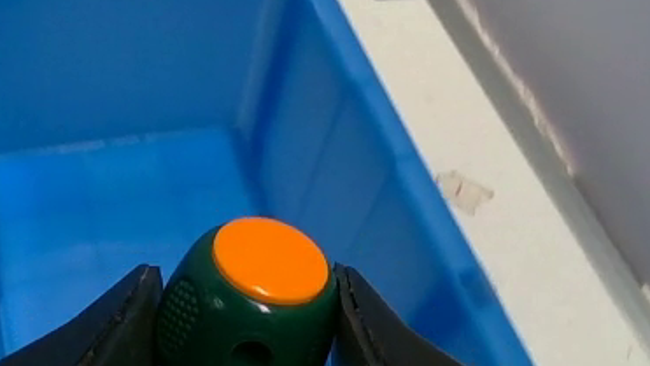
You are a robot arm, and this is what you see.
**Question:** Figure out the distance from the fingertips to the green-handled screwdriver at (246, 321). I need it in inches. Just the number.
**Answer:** 1.4

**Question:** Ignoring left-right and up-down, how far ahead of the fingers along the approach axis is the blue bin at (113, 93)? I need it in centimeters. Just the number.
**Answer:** 15.4

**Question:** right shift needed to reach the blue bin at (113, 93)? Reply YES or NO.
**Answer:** NO

